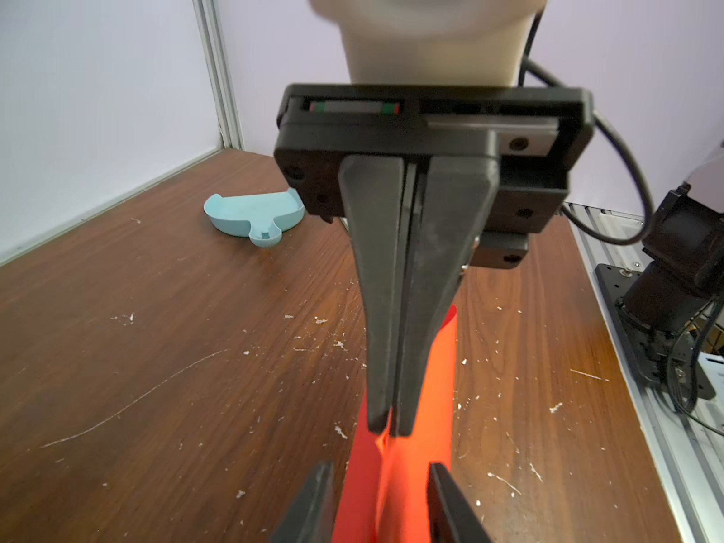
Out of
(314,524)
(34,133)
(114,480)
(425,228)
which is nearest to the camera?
(314,524)

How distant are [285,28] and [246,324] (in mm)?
530

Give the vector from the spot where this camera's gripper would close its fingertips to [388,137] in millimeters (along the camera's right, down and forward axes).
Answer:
(4, -97, 8)

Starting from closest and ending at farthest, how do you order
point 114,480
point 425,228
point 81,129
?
1. point 425,228
2. point 114,480
3. point 81,129

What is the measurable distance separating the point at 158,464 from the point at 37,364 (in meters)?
0.16

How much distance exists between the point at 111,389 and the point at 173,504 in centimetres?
11.7

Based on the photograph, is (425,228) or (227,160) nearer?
(425,228)

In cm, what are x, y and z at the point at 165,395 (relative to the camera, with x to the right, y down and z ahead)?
(-16.6, 9.9, 26.0)

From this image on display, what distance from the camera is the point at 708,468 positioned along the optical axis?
23.3 centimetres

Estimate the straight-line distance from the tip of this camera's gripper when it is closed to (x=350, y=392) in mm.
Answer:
183

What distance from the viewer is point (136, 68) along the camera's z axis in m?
0.52

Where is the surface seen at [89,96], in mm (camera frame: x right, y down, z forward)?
(-376, -225, 459)

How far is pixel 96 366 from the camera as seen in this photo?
279 mm

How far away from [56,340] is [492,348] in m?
0.43

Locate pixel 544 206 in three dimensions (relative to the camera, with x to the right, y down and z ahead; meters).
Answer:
(0.069, -0.022, 0.114)

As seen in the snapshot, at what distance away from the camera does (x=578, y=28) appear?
0.46 m

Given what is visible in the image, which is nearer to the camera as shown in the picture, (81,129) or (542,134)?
(542,134)

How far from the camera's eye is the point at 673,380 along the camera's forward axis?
0.924ft

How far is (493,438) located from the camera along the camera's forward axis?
0.799 ft

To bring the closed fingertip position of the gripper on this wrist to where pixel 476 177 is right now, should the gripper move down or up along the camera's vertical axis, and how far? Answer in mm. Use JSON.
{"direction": "up", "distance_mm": 83}

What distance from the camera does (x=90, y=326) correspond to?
310 millimetres

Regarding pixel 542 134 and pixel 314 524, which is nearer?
pixel 314 524

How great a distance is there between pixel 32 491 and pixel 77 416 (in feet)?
0.16

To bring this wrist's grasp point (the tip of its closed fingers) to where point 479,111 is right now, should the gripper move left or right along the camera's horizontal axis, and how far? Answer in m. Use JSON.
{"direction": "right", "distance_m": 0.034}

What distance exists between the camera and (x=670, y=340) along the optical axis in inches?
12.59

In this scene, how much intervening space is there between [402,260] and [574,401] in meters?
0.29

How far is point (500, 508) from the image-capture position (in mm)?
205
